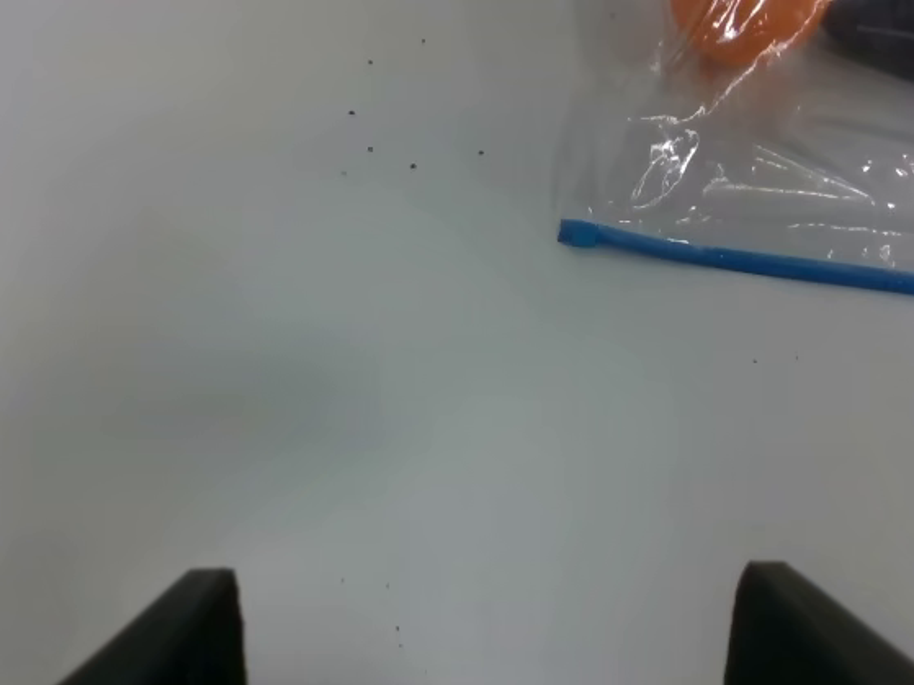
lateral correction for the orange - 13.1 centimetres to the right
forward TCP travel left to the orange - 41.9 centimetres
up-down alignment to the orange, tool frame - 4.8 centimetres up
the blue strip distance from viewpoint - 45.5 centimetres
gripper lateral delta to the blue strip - 5.2 centimetres to the right
